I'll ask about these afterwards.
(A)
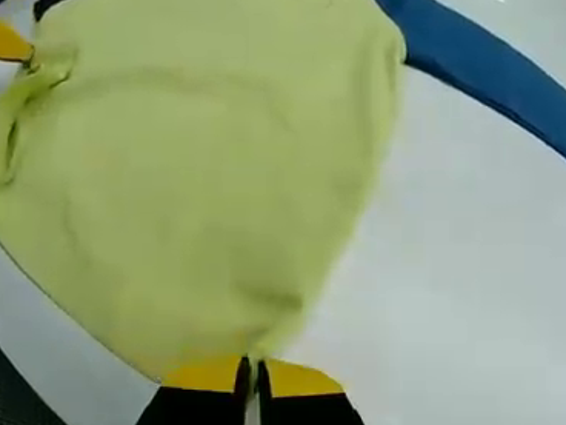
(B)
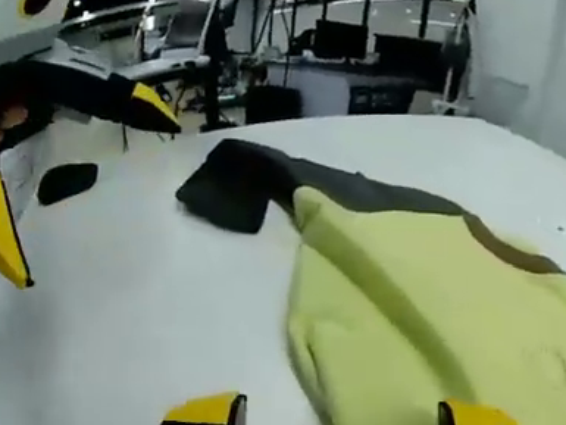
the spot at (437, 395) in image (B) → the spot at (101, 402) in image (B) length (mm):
175
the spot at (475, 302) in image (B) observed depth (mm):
172
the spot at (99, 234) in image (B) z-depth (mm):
260
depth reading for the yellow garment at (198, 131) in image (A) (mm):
167
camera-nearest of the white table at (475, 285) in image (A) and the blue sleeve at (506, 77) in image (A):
white table
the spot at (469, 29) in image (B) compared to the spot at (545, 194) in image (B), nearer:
spot at (545, 194) in image (B)
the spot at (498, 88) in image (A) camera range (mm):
201
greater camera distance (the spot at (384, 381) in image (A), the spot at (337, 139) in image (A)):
spot at (337, 139) in image (A)
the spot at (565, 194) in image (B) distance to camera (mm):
368
